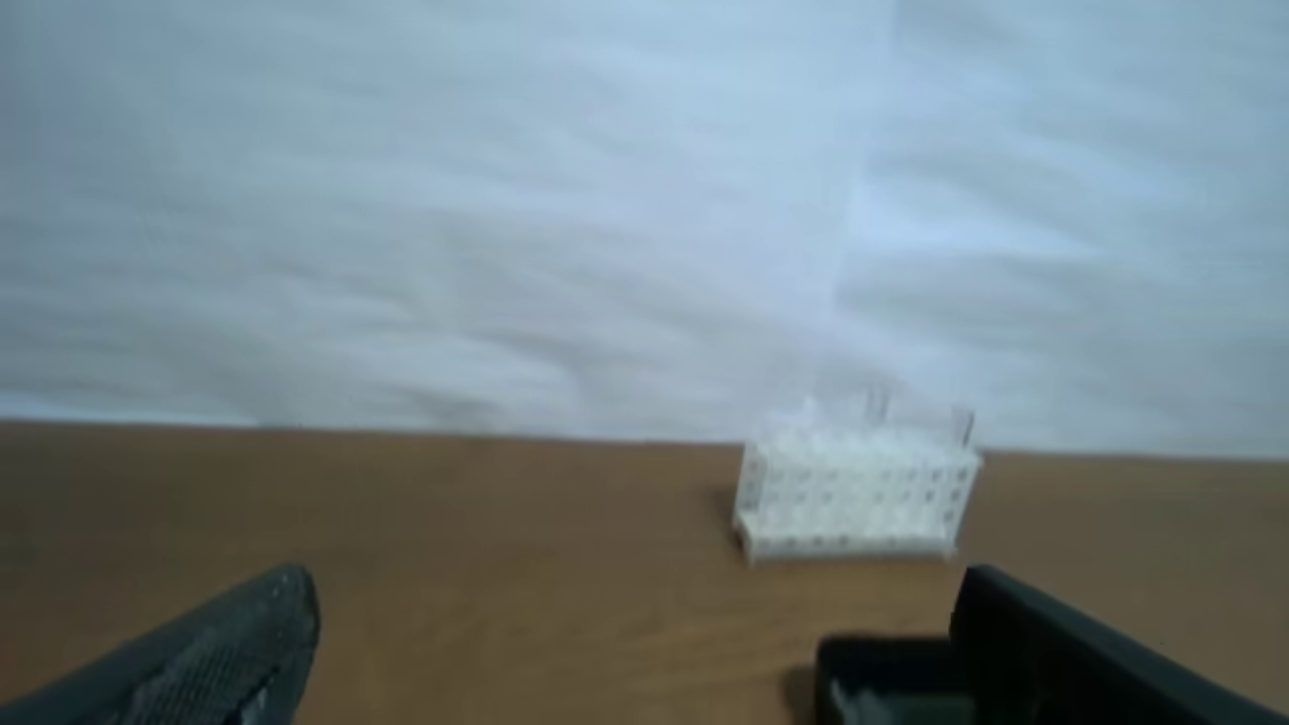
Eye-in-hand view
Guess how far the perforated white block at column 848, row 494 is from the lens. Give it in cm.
~50.8 cm.
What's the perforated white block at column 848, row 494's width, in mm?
~101 mm.
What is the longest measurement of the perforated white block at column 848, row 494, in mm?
~187 mm.
